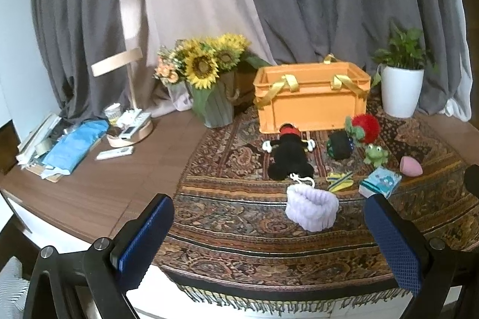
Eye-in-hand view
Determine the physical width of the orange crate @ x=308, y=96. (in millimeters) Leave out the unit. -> 289
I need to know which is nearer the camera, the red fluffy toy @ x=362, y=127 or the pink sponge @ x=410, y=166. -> pink sponge
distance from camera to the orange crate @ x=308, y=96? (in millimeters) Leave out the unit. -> 558
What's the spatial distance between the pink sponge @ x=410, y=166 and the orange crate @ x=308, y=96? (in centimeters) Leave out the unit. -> 29.3
